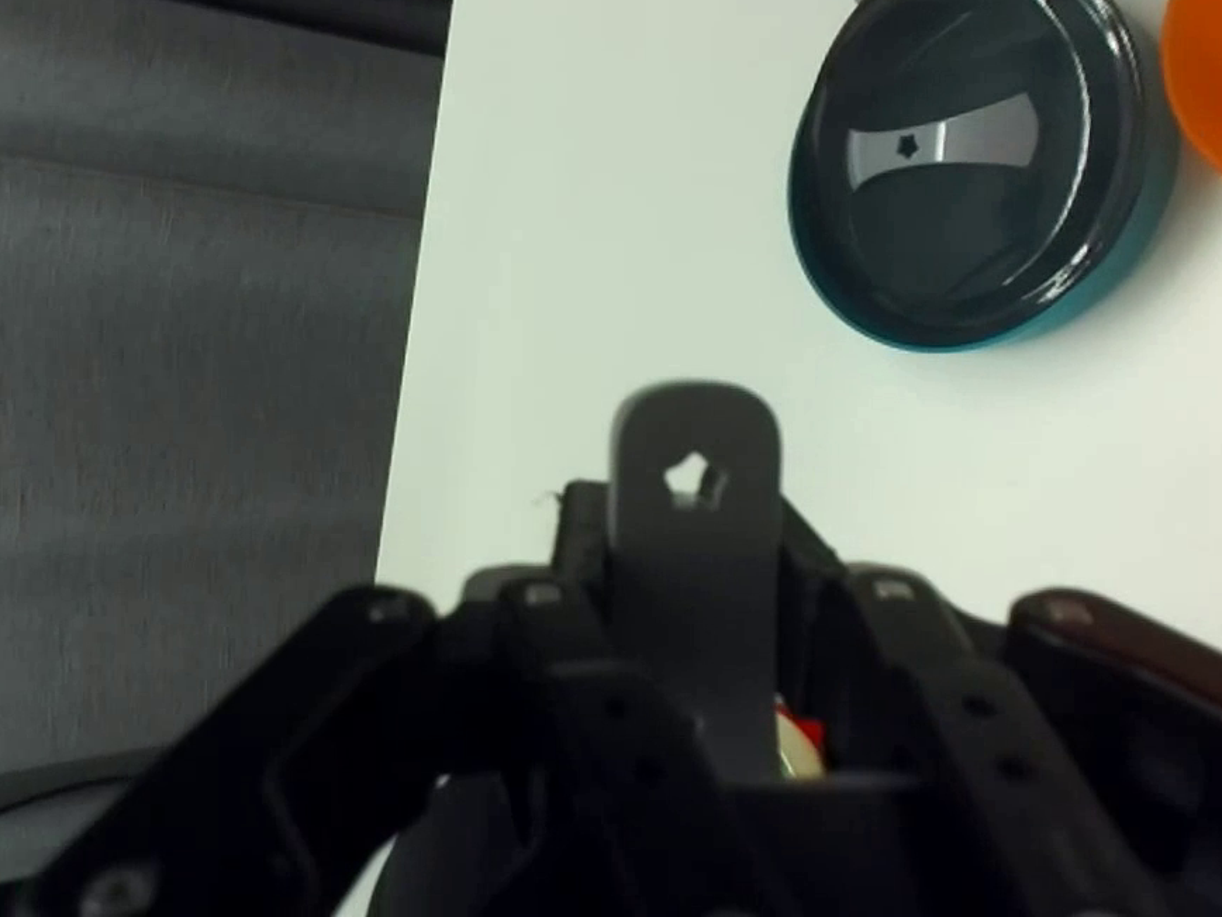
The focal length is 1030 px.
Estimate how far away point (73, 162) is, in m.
0.971
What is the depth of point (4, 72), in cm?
90.8
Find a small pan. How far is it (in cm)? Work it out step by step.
Pixel: (989, 137)
Endpoints: (804, 115), (1175, 162)
Size in pixels = sqrt((1175 - 804)**2 + (162 - 115)**2) = 374 px
True size ~ 11.1 cm
Depth = focal length * true size / size in pixels = 1030 * 11.1 / 374 = 30.6 cm
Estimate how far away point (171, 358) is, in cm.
110.1
